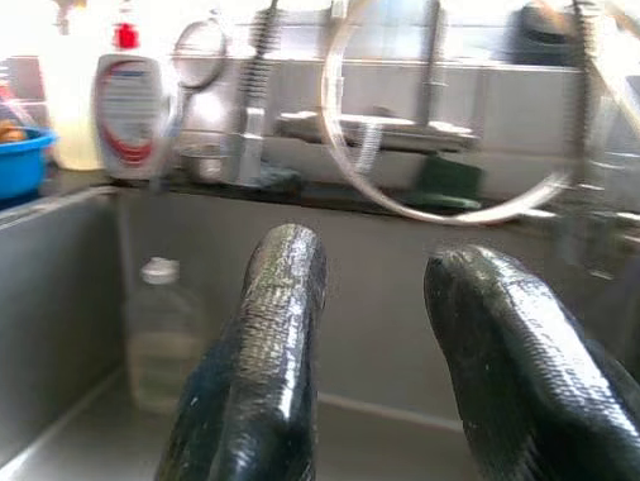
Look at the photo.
From the camera, how far is the spot at (319,74) in cm? Use a full sentence.
From the lens, the spot at (319,74) is about 45.5 cm away.
From the camera, how far is the spot at (466,284) in cm? Use a full sentence.
From the lens, the spot at (466,284) is about 8.1 cm away.
From the camera, how far is the spot at (184,63) in cm? Use a full sentence.
From the lens, the spot at (184,63) is about 52.2 cm away.
From the camera, how far is the spot at (130,323) in cm? Use a full sentence.
From the lens, the spot at (130,323) is about 48.9 cm away.
From the camera, how far is the spot at (116,29) in cm? Use a full sentence.
From the lens, the spot at (116,29) is about 50.1 cm away.
From the camera, how far is the spot at (182,171) in cm? Use a full sentence.
From the lens, the spot at (182,171) is about 51.6 cm away.
